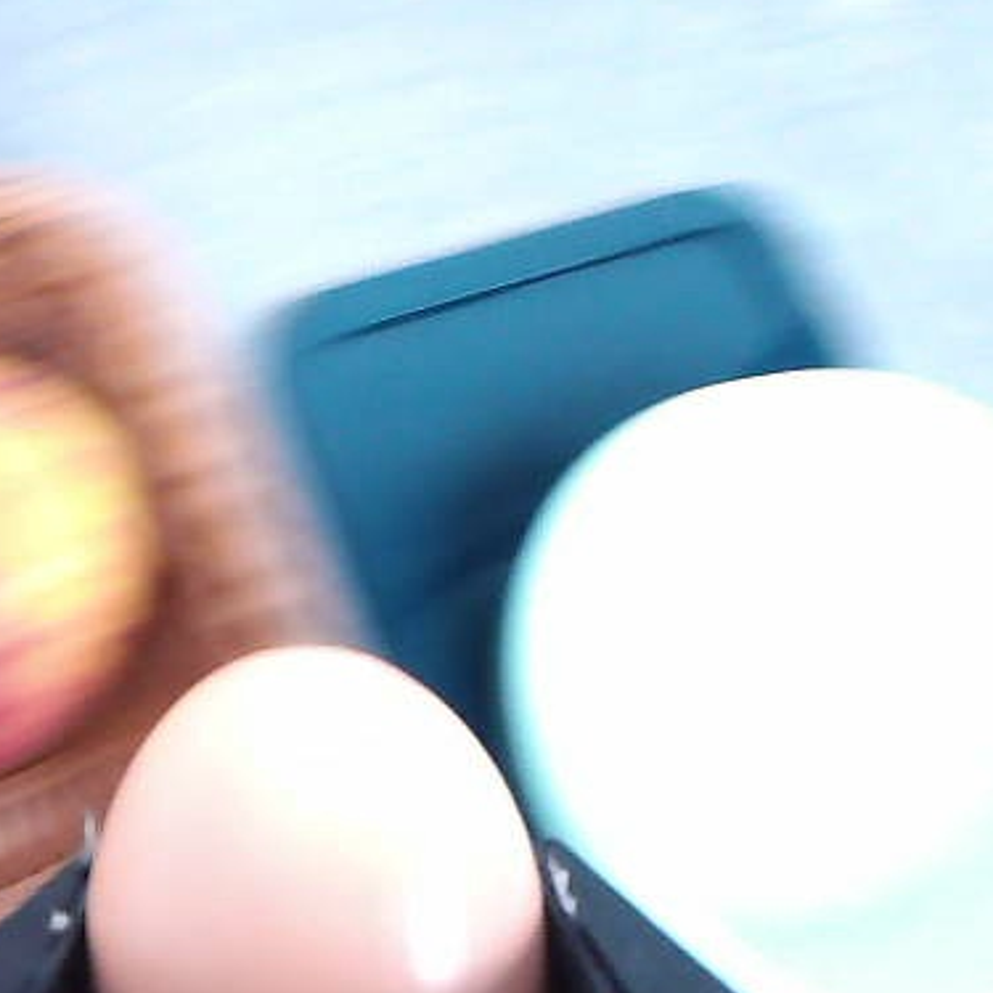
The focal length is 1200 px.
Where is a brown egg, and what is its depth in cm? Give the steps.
Location: (316, 922)
Opposite edges: (91, 941), (541, 941)
Apparent size = 541 − 91 = 450 px
Real size ≈ 4.0 cm
Depth = focal length × real size / apparent size = 1200 × 4.0 / 450 = 10.7 cm
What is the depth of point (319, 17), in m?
0.349
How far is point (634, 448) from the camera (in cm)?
25.5
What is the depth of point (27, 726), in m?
0.217
